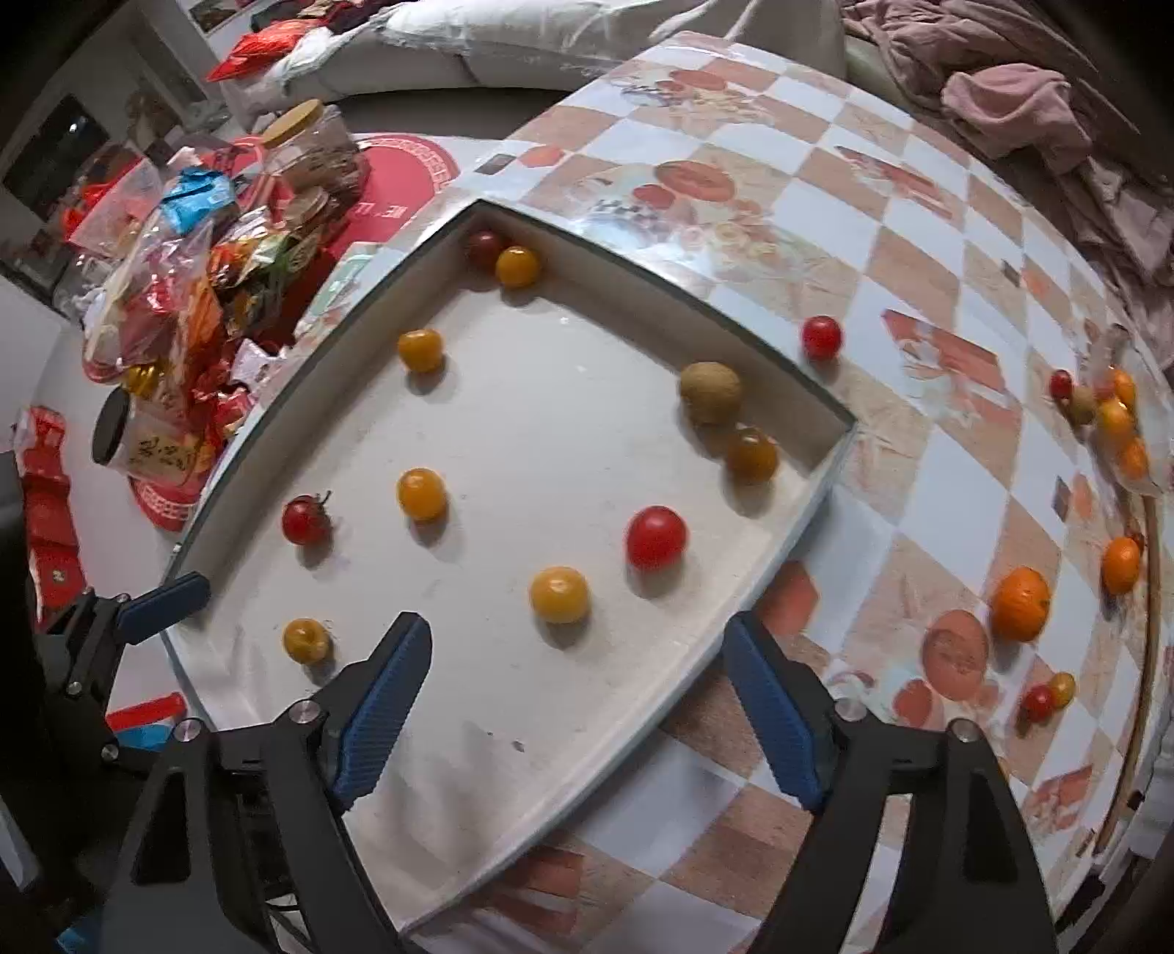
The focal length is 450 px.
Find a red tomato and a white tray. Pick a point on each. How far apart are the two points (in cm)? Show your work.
Red tomato: pixel (656, 538), depth ~ 15.4 cm
White tray: pixel (558, 743), depth ~ 15.9 cm
Offset in the image plane ~ 8.9 cm
Depth offset = 15.9 - 15.4 = 0.5 cm
Straight-line distance = sqrt(offset in the image plane**2 + depth offset**2) = sqrt(8.9**2 + 0.5**2) = 8.9 cm
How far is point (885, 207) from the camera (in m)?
0.20
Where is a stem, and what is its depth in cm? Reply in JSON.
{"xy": [326, 497], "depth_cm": 19.3}
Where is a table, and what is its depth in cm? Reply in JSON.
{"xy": [918, 468], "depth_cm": 16.8}
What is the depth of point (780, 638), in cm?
16.3
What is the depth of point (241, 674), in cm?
17.8
